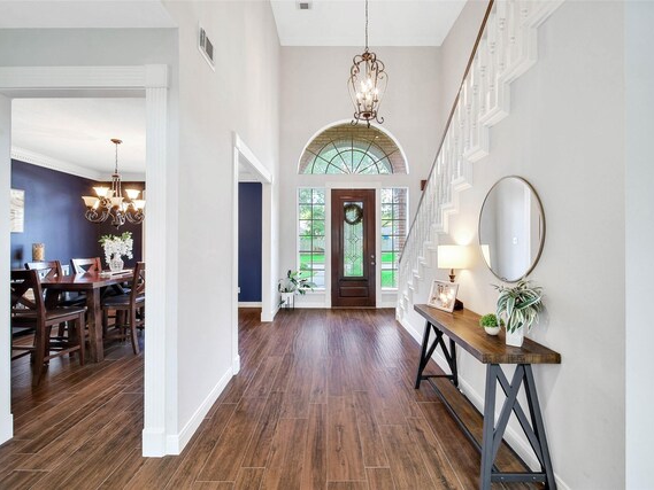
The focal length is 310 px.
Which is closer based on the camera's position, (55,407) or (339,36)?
(55,407)

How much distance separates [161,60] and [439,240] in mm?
2893

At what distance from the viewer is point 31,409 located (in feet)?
8.31

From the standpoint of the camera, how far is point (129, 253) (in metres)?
5.18

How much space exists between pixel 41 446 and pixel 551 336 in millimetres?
3253

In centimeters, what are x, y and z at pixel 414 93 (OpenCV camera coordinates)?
(181, -314, 652)

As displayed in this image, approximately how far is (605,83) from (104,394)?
4.07 meters

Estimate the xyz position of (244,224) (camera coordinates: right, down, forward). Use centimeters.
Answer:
(-166, -41, 631)

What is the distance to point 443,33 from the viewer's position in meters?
6.23

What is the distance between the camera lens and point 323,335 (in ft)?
14.8

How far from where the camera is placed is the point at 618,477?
135 cm

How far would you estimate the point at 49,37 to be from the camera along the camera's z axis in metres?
1.97

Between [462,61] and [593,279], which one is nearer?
[593,279]

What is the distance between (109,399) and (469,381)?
3.09 m

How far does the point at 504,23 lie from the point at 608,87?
1.19 metres

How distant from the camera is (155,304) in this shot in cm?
195

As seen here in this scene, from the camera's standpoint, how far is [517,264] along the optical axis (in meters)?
2.03

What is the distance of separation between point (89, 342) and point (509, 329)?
4449 millimetres

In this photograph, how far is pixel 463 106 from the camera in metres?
2.85

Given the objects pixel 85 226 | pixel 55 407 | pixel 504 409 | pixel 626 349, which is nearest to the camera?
pixel 626 349

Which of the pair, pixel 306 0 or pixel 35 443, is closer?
pixel 35 443

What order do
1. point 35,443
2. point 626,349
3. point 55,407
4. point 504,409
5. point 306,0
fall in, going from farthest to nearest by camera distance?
point 306,0 → point 55,407 → point 35,443 → point 504,409 → point 626,349

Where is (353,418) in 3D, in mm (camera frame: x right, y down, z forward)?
(201, 1321, 2391)
